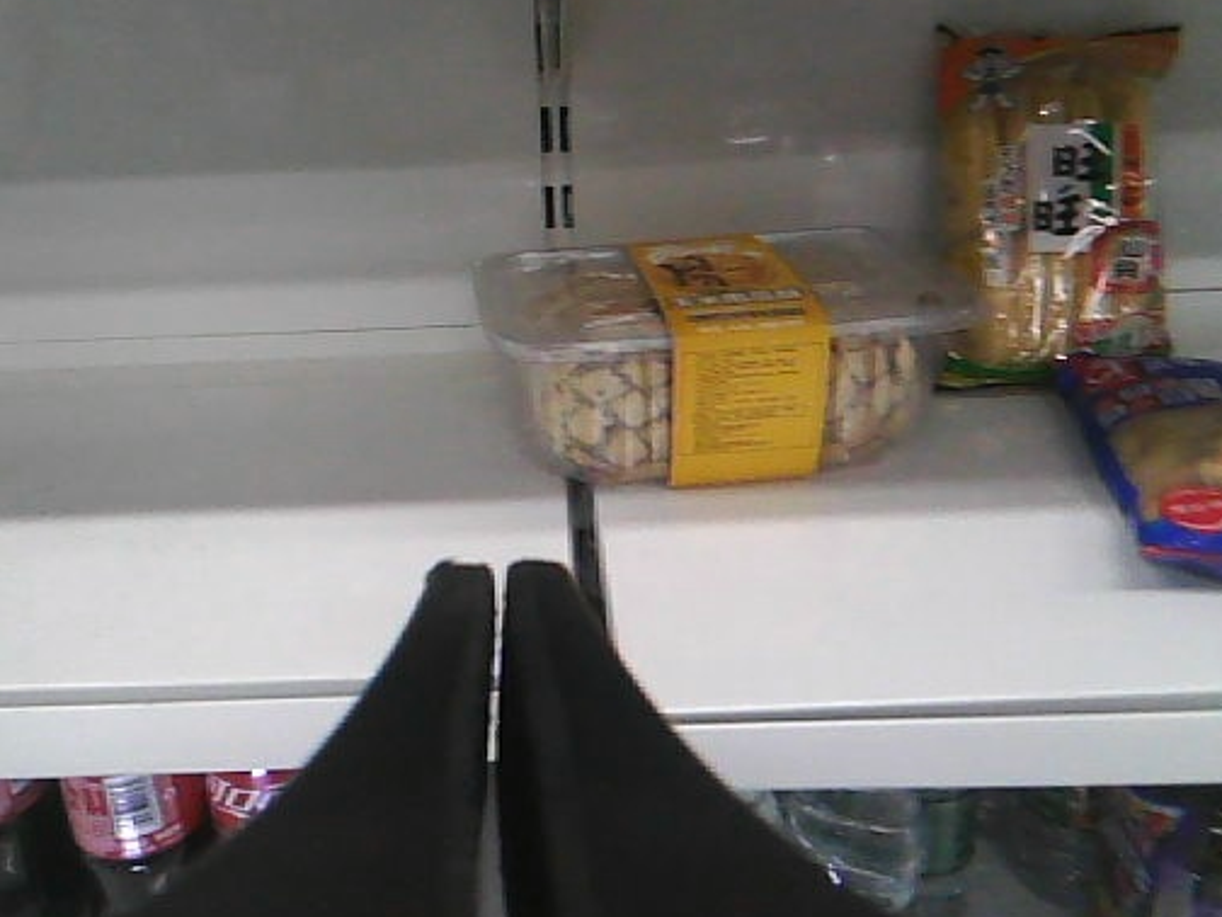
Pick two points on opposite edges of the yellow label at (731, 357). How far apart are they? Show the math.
True size: about 7.1 cm
Edges: (674, 368), (827, 341)
Size in pixels = sqrt((827 - 674)^2 + (368 - 341)^2) = 155 px
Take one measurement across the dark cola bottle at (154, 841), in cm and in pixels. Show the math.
True size: about 7.1 cm
Edges: (79, 848), (209, 836)
Size in pixels = sqrt((209 - 79)^2 + (848 - 836)^2) = 131 px
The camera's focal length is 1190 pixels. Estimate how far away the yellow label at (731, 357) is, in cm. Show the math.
Distance from the camera = focal length * true size / size in pixels = 1190 * 7.1 / 155 = 54.5 cm
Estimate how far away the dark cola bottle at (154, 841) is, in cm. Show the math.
Distance from the camera = focal length * true size / size in pixels = 1190 * 7.1 / 131 = 64.5 cm
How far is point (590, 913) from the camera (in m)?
0.06
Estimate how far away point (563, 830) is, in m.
0.07
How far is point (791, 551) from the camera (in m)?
0.54
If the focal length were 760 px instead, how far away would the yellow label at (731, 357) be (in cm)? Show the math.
Distance from the camera = focal length * true size / size in pixels = 760 * 7.1 / 155 = 34.8 cm
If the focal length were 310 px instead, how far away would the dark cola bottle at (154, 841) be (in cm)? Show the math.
Distance from the camera = focal length * true size / size in pixels = 310 * 7.1 / 131 = 16.8 cm
